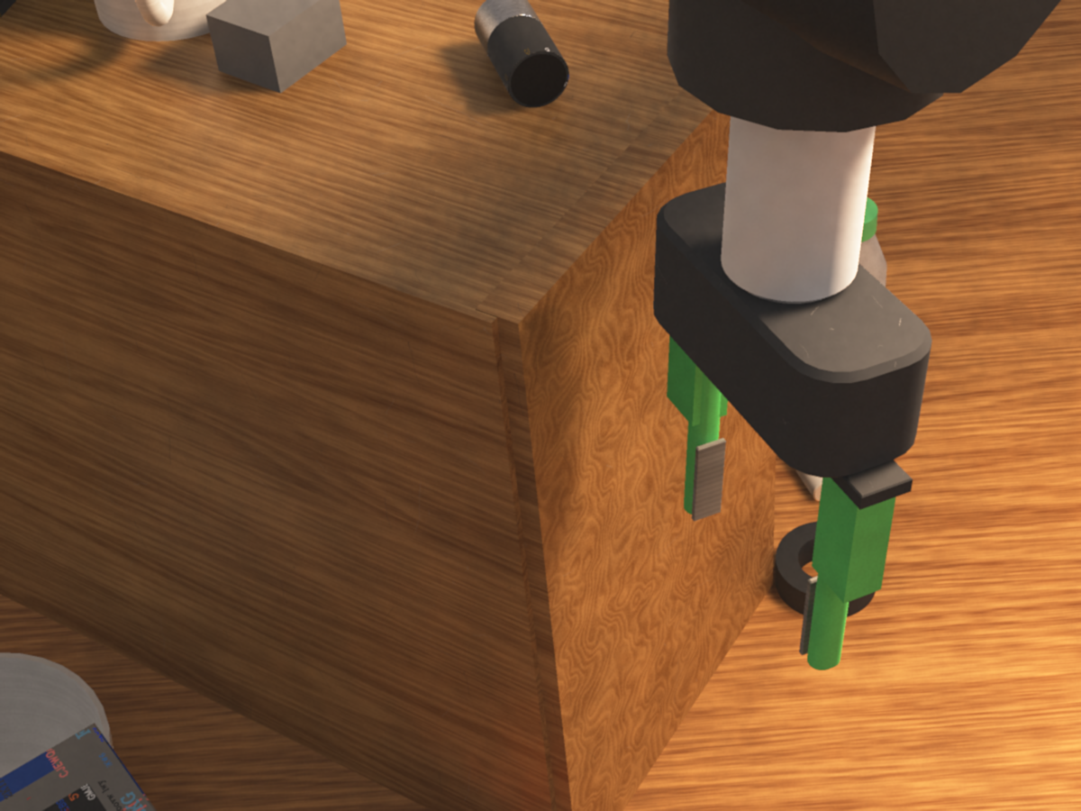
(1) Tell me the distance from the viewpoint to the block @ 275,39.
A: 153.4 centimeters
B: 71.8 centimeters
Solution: B
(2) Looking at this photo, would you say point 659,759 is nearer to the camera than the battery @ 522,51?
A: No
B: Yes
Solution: A
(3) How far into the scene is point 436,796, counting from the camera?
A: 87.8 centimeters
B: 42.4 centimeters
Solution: A
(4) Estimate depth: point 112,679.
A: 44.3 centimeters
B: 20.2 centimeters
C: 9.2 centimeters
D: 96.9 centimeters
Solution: D
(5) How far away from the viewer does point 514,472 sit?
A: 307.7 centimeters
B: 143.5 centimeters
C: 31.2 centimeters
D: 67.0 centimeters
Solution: D
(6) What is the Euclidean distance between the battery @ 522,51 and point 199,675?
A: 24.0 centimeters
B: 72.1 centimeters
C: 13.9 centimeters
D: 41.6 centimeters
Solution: D
